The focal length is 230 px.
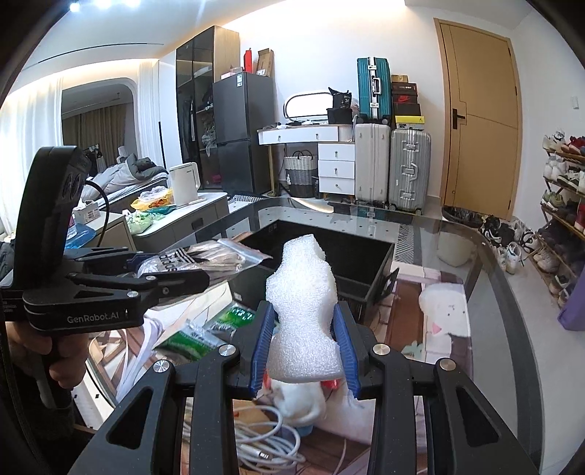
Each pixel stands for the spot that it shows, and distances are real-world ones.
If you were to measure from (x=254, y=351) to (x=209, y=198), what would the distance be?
4.017ft

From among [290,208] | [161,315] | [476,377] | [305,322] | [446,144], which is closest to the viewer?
[305,322]

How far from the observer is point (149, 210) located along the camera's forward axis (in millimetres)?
1015

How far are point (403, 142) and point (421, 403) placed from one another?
1842 mm

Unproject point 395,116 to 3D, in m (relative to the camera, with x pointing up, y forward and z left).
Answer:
(1.156, 1.521, -0.774)

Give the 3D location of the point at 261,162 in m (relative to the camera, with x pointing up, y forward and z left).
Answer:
(0.997, 2.292, 0.454)

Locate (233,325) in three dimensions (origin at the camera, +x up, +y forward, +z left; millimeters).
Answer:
(-79, 233, 77)

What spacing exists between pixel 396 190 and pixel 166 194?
1.720 meters

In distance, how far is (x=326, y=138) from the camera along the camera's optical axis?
1.794m

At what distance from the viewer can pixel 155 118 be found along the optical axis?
7.837 ft

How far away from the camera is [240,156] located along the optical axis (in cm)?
221.8

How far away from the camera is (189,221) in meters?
0.972

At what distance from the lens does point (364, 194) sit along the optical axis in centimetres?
189.8

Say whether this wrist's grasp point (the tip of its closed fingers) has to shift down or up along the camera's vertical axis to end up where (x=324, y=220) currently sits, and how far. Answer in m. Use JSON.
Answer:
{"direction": "up", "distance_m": 0.119}

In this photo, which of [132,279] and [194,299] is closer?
[132,279]

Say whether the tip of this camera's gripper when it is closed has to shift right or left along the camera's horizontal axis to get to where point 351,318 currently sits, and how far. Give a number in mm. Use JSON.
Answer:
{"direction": "right", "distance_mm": 21}

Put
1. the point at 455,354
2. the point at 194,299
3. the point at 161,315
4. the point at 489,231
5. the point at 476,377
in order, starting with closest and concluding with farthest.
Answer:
the point at 476,377, the point at 455,354, the point at 161,315, the point at 194,299, the point at 489,231

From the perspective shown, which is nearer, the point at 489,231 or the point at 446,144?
the point at 489,231

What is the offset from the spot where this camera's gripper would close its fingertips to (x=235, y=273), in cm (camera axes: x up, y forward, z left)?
(2.0, 5.1, 5.8)

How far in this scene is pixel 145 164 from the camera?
1552 mm

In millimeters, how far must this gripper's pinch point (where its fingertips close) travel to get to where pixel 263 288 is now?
103

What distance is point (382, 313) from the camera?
10.14 inches

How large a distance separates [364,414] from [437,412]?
0.438 feet

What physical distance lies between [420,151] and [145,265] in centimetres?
188.1

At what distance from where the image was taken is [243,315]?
0.823 ft

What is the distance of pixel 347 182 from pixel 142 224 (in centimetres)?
165.6

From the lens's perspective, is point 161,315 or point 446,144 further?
point 446,144
